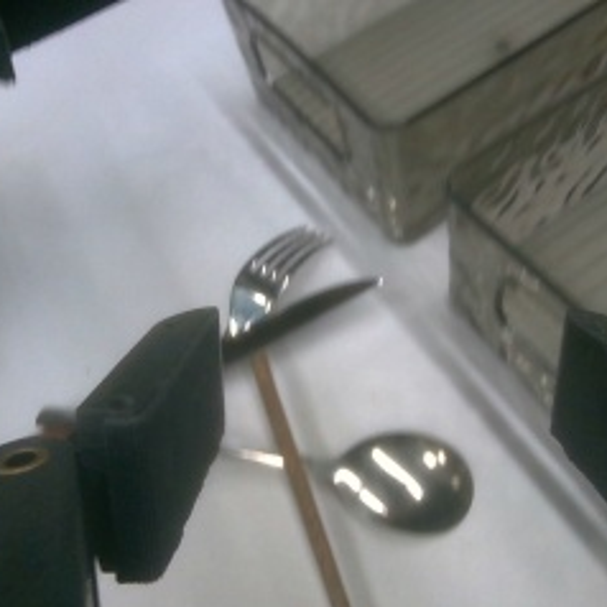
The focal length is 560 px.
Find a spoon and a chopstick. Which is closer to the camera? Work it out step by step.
Spoon: at (401, 478), depth ≈ 21.6 cm
Chopstick: at (261, 363), depth ≈ 24.7 cm
Depths: 21.6 < 24.7
Closer: spoon
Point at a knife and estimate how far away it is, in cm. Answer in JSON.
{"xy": [307, 309], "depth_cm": 24.2}
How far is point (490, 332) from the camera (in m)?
0.22
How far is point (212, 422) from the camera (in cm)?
9.0
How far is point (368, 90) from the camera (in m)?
0.32
